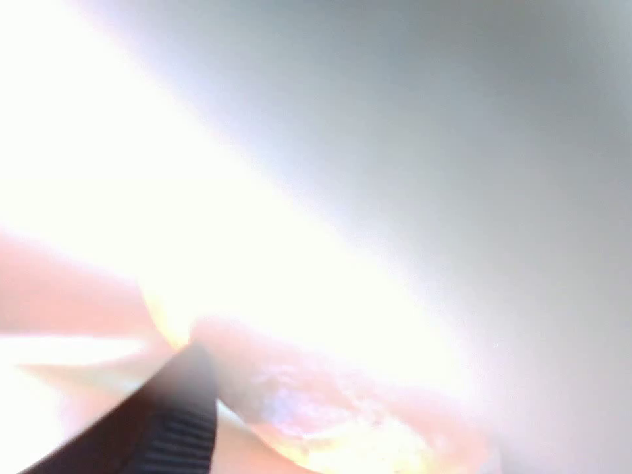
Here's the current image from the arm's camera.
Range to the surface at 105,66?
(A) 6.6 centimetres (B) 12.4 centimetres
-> B
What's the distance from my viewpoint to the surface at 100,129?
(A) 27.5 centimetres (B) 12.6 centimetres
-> B
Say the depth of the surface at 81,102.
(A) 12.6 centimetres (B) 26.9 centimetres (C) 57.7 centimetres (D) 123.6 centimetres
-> A
